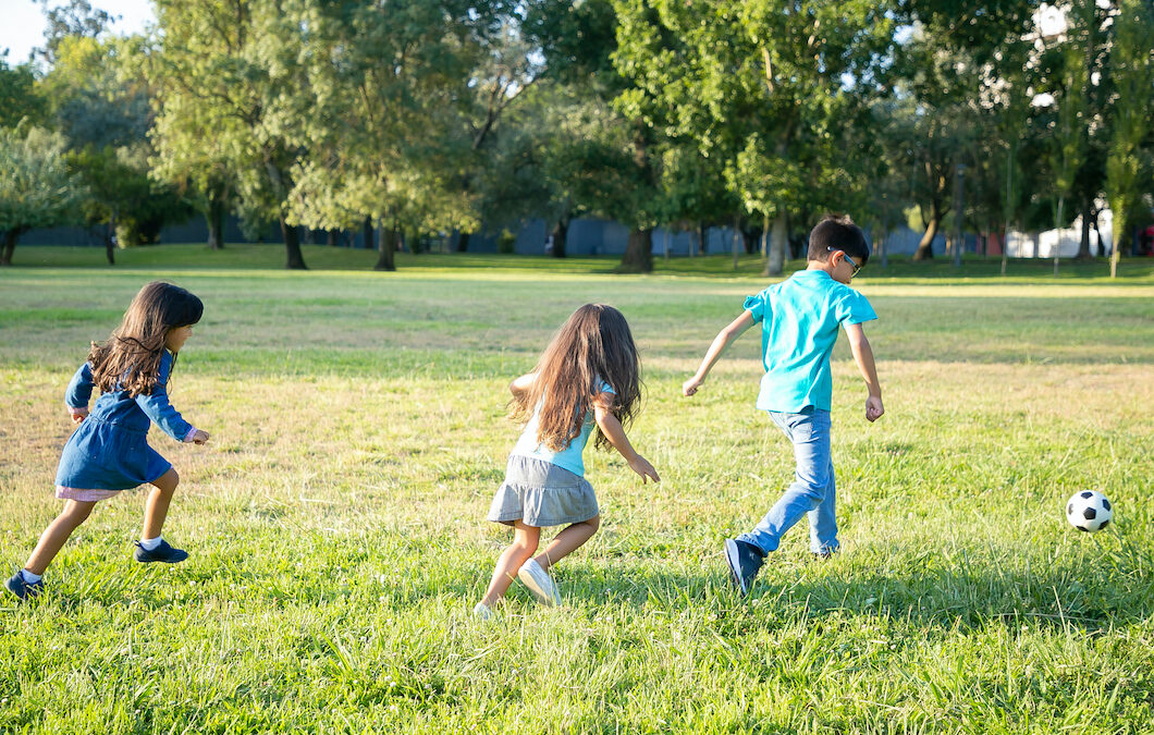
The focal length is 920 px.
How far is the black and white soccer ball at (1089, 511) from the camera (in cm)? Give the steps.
Edge pixels: (1065, 511), (1112, 511)
True size ≈ 20.2 cm
Apparent size = 1112 − 1065 = 47 px
Distance from the camera = focal length × true size ÷ apparent size = 920 × 20.2 ÷ 47 = 395.4 cm
